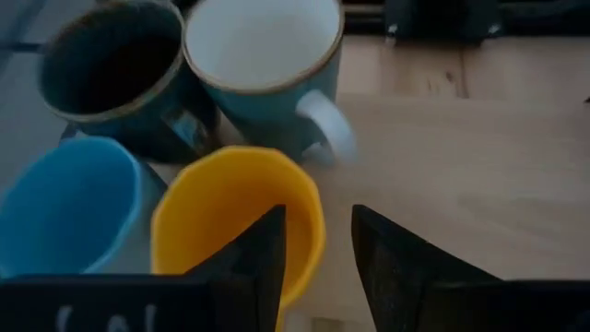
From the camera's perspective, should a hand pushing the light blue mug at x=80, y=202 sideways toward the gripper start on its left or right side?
Left.
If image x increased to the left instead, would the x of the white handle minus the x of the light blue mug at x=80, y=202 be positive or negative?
Negative.
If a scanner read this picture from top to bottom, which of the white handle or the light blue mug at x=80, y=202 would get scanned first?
The white handle.
